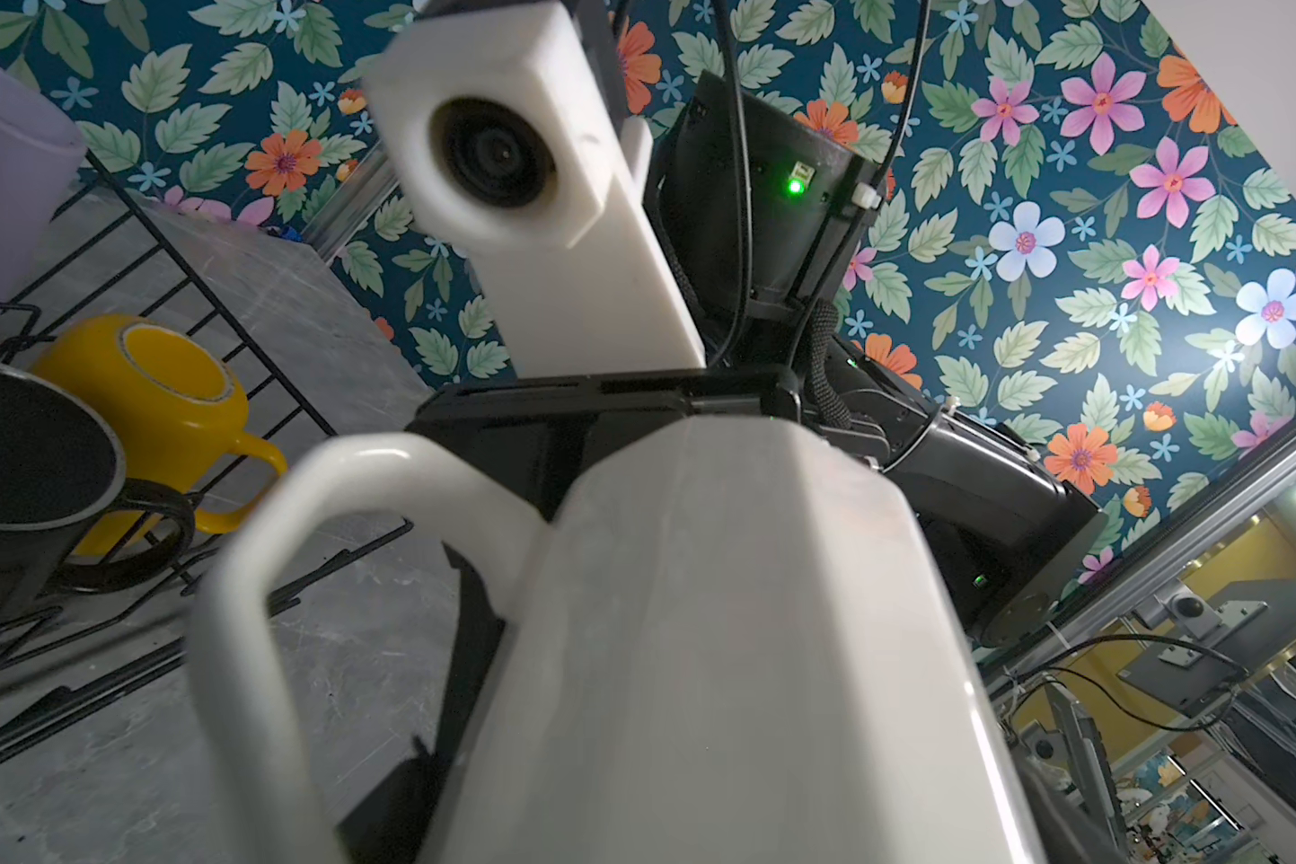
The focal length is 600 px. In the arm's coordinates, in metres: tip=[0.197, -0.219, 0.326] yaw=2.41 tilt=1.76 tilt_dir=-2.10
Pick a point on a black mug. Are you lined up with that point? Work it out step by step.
Black mug: pixel (10, 462)
Spot straight below the gripper: below the picture
Error right in the picture ≈ -0.199 m
Error up in the picture ≈ 0.140 m
Picture right, in the arm's axes = (cos(yaw), sin(yaw)) = (cos(2.41), sin(2.41)) = (-0.744, 0.668)
Picture up, in the arm's axes = (-sin(yaw), cos(yaw)) = (-0.668, -0.744)
Move = error right × picture right + error up × picture up = -0.199 × (-0.744, 0.668) + 0.140 × (-0.668, -0.744) = (0.055, -0.237) m
Target = tip + move = (0.197, -0.219) + (0.055, -0.237) = (0.252, -0.456) m
Length of the move = √(0.055² + (-0.237)²) = 0.243 m
Lined up (within 0.02 m)? 0.243 ≥ 0.02, so no
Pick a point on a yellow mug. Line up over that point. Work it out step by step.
Yellow mug: pixel (141, 372)
Spot straight below the gripper: below the picture
Error right in the picture ≈ -0.227 m
Error up in the picture ≈ 0.212 m
Picture right, in the arm's axes = (cos(yaw), sin(yaw)) = (cos(2.41), sin(2.41)) = (-0.744, 0.668)
Picture up, in the arm's axes = (-sin(yaw), cos(yaw)) = (-0.668, -0.744)
Move = error right × picture right + error up × picture up = -0.227 × (-0.744, 0.668) + 0.212 × (-0.668, -0.744) = (0.027, -0.309) m
Target = tip + move = (0.197, -0.219) + (0.027, -0.309) = (0.224, -0.528) m
Length of the move = √(0.027² + (-0.309)²) = 0.310 m
Already lined up (within 0.02 m)? 0.310 ≥ 0.02, so no
